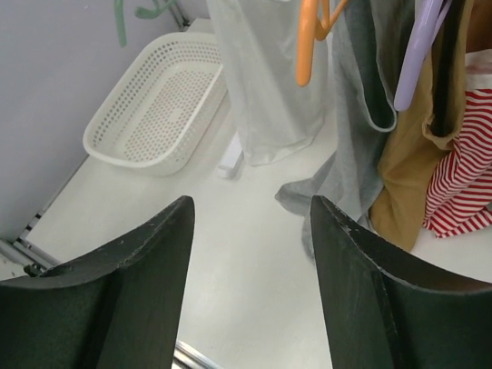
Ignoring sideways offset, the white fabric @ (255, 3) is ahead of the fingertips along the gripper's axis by 35 cm.
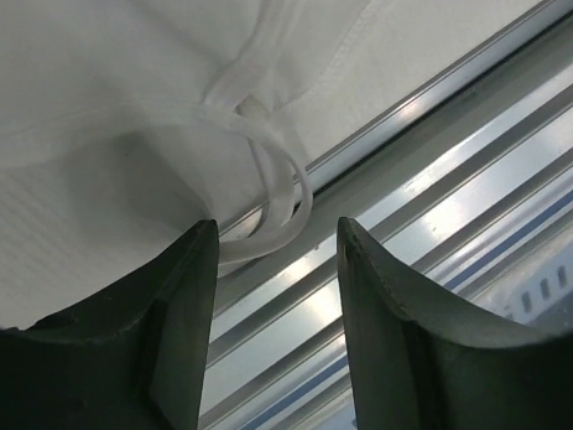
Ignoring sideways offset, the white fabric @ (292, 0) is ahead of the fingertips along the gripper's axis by 3 cm.
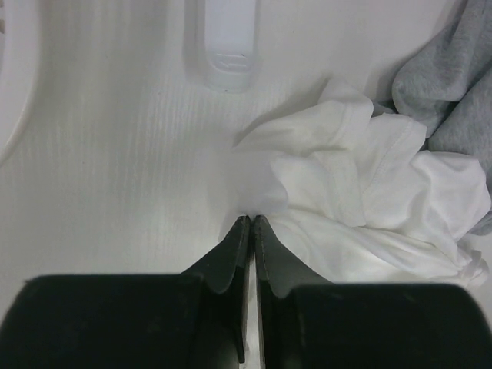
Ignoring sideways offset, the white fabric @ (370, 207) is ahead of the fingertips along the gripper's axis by 5 cm.
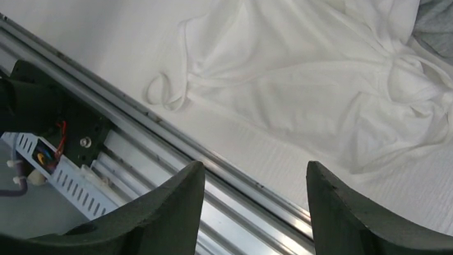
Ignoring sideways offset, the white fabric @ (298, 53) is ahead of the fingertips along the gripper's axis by 17 cm.
